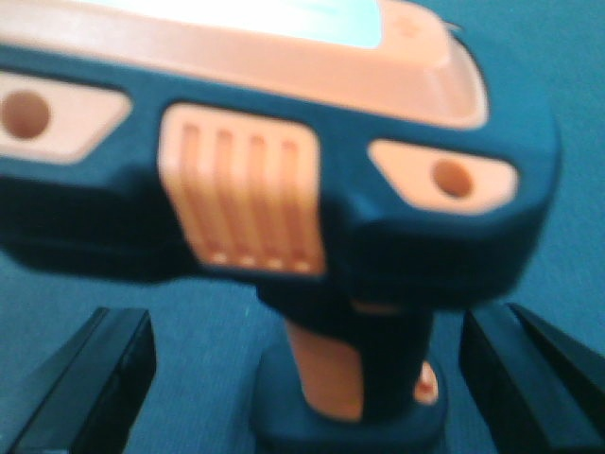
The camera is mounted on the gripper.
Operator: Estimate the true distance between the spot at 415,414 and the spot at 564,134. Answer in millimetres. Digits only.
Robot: 236
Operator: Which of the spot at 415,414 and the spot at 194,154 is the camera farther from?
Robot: spot at 415,414
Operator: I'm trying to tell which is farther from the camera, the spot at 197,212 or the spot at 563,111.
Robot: spot at 563,111
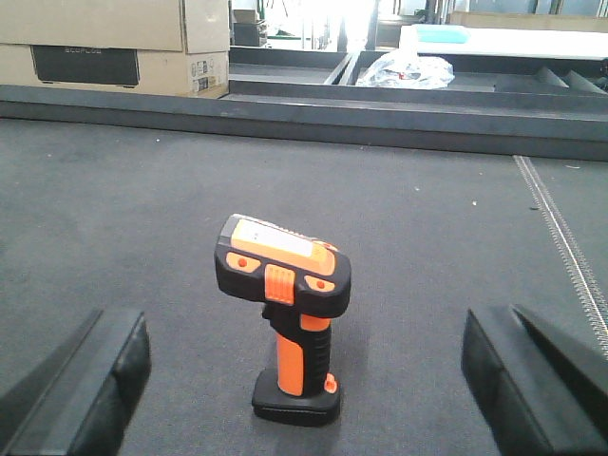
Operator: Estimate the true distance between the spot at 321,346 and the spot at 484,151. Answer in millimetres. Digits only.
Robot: 681
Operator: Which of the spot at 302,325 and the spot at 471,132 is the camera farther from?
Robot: spot at 471,132
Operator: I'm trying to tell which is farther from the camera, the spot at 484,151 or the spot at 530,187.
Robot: spot at 484,151
